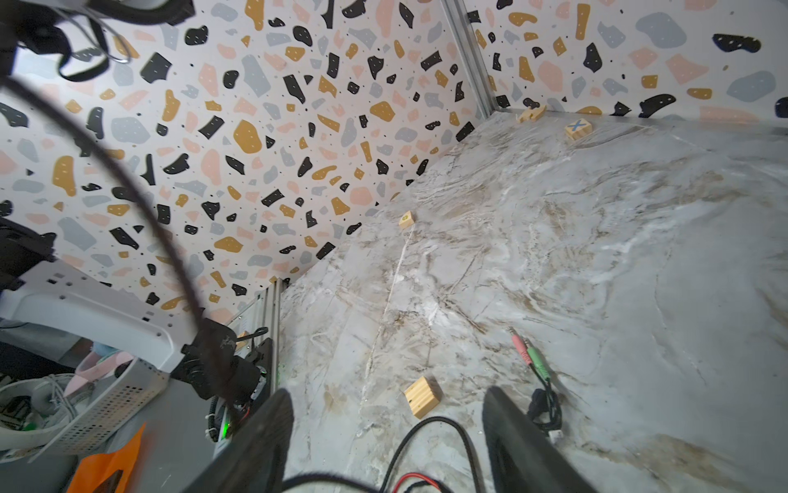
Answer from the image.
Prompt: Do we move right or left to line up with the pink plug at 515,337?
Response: right

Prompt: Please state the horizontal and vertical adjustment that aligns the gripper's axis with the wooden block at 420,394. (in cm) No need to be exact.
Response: right: 4 centimetres, down: 20 centimetres

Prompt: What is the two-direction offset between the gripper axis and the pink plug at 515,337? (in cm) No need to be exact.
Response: right: 14 centimetres, down: 14 centimetres

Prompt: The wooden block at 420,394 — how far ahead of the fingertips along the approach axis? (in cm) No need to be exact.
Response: 15 centimetres

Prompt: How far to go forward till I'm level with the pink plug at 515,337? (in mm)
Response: 166 millimetres

